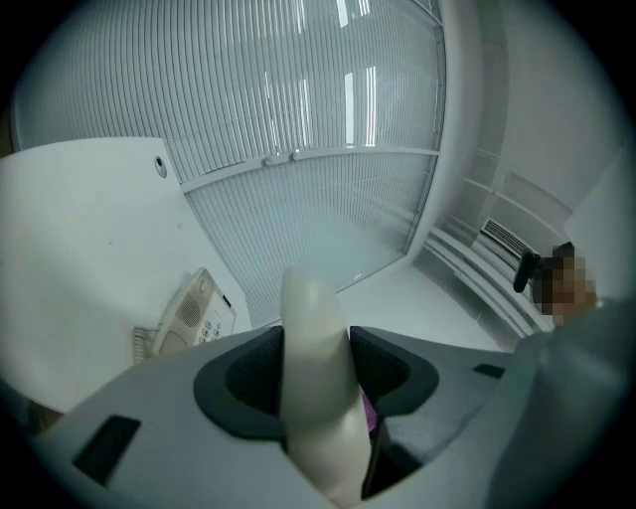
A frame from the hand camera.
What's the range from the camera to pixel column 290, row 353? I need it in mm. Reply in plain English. Roughly 82 mm from the viewpoint.
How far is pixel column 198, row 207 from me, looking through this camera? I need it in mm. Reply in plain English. I'd say 481 mm.
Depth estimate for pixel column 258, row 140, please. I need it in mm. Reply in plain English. Roughly 445 mm.
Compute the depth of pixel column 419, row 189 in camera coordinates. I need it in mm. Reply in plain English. The depth is 1062 mm.
